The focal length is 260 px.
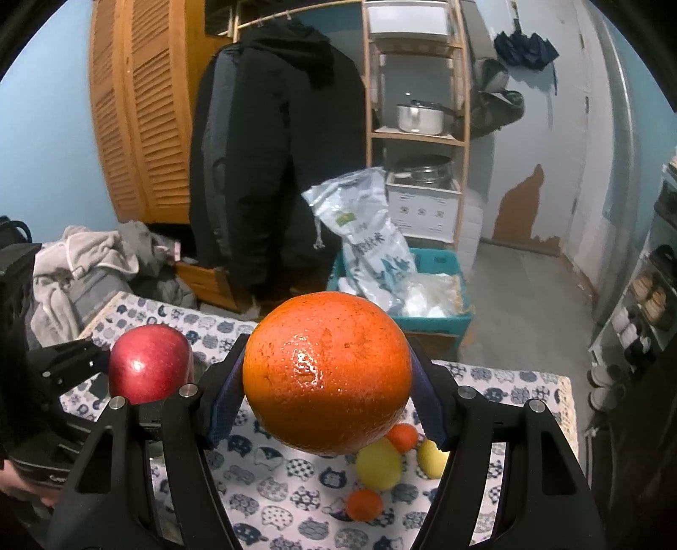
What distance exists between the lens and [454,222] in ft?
2.29

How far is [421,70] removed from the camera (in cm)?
70.6

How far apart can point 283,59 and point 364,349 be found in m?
0.74

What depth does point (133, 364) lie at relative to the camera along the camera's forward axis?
0.11 metres

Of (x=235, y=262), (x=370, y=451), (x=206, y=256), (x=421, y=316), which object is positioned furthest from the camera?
(x=206, y=256)

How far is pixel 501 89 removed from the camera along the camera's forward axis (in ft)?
1.63

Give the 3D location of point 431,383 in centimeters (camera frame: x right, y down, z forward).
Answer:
(3.5, 3.6, 7.6)

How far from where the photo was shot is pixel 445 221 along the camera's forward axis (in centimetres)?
70.4

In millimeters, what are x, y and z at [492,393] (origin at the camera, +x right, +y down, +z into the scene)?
(278, 201, 341)

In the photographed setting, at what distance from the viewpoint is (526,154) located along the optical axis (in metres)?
1.06

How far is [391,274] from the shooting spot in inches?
24.65

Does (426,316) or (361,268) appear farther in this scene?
(361,268)

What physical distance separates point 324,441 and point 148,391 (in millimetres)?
105

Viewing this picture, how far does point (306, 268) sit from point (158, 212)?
68.5cm

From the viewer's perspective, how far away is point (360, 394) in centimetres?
7.4

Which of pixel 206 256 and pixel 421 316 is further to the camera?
pixel 206 256

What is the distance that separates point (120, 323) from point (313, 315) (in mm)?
739

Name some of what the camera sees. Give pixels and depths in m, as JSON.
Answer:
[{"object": "apple", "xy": [148, 364], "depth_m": 0.115}]
